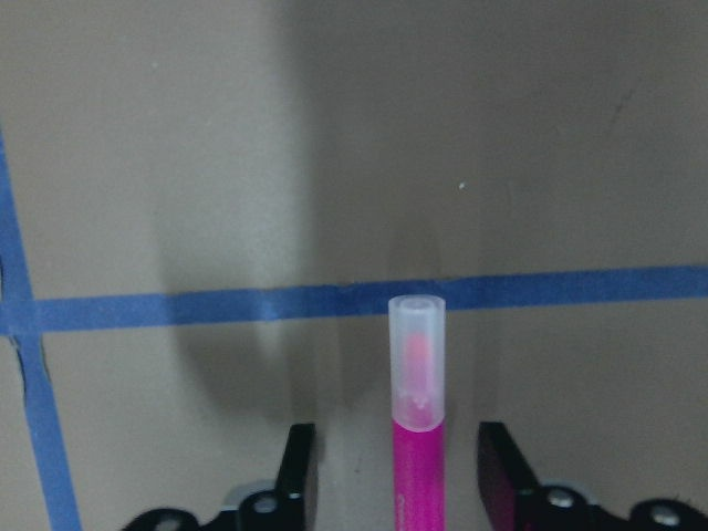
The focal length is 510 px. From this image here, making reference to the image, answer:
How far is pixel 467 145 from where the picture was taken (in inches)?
5.52

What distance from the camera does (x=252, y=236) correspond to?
147 mm

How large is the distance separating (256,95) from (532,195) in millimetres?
81

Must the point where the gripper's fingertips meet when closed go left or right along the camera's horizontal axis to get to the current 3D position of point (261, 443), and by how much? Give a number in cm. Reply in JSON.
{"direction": "left", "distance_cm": 4.2}

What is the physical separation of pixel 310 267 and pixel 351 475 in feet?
0.23

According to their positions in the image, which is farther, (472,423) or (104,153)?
(472,423)

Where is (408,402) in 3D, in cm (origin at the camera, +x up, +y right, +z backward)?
(-4.0, 1.4, -14.8)

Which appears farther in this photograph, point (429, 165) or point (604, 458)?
point (604, 458)

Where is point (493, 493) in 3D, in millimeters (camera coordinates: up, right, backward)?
(-61, 36, -136)

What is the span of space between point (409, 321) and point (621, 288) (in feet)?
0.21

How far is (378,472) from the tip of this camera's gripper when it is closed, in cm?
1.1

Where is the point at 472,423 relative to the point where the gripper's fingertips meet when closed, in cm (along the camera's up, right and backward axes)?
(0.9, 2.4, 0.0)

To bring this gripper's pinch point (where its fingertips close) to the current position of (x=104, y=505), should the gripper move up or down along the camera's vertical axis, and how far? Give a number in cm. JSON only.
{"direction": "down", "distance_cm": 2.0}

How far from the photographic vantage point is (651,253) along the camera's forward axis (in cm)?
14.8

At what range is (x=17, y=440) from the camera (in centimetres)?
16.1

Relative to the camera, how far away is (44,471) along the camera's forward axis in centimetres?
16.4

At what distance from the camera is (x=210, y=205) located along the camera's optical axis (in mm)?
144

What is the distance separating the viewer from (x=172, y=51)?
134 mm

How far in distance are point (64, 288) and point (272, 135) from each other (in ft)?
0.25

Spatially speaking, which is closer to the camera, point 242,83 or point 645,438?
point 242,83

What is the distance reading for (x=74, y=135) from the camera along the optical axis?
0.14 metres

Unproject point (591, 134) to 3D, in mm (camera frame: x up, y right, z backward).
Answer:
(36, 64, -140)

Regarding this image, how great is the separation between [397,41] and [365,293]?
70 mm

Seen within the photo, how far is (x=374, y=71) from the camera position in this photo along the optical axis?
0.14 m

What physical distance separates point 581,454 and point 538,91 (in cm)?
11.2
